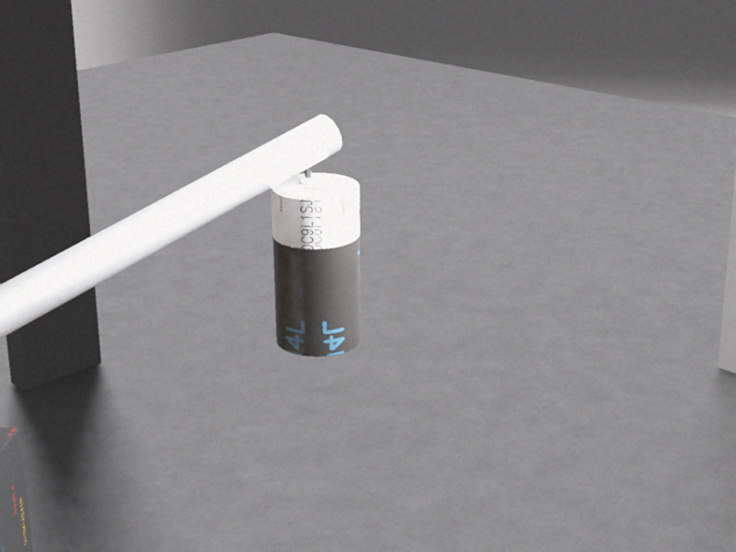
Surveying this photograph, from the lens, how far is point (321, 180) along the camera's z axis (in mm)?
408

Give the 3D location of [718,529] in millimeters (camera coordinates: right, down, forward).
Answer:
(609, 441, 2401)

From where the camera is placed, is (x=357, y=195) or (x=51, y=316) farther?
(x=51, y=316)

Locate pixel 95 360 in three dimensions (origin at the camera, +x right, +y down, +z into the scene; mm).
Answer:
(-604, 186, 3057)

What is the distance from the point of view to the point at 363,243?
3.821 meters

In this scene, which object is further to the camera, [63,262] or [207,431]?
[207,431]

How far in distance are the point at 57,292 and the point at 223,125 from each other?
474.6cm

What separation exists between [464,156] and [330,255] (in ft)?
13.979

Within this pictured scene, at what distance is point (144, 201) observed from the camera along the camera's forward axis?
420.1 centimetres

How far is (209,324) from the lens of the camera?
129.35 inches

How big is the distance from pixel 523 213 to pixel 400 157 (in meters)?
0.705

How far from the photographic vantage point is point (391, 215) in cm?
404.8

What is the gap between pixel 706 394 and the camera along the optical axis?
2907 mm

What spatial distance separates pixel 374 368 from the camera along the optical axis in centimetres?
304.2

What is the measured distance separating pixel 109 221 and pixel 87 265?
3724mm

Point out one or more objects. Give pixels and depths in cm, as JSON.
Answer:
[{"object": "battery", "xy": [316, 264], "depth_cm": 40.3}]

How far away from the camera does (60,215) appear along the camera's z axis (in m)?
2.896

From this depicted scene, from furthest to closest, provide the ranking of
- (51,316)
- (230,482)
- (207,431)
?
1. (51,316)
2. (207,431)
3. (230,482)
